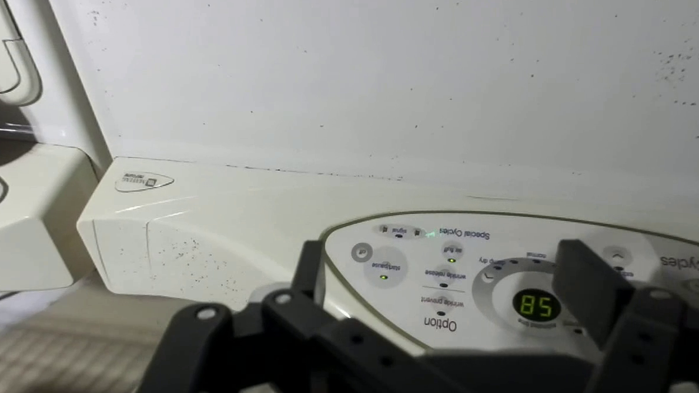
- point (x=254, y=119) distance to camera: 42cm
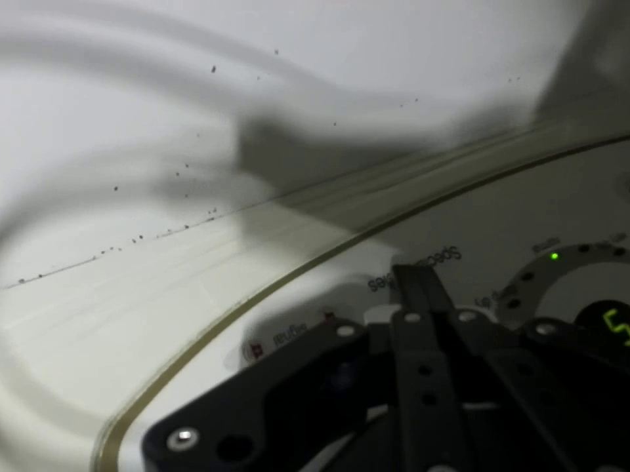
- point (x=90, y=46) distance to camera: 14cm
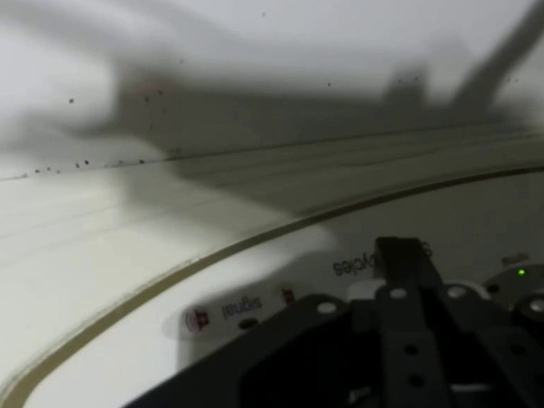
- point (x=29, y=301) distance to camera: 15cm
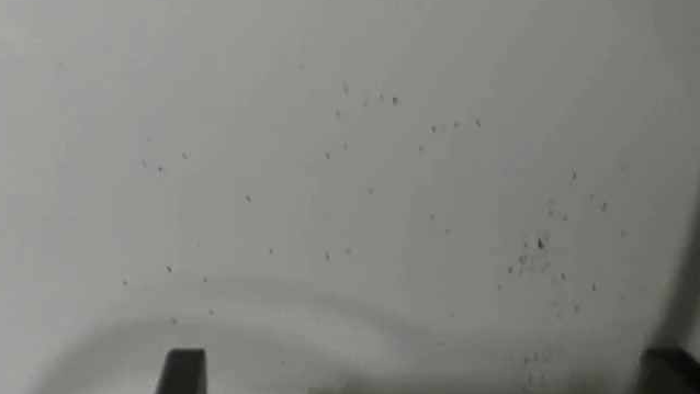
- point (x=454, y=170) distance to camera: 33cm
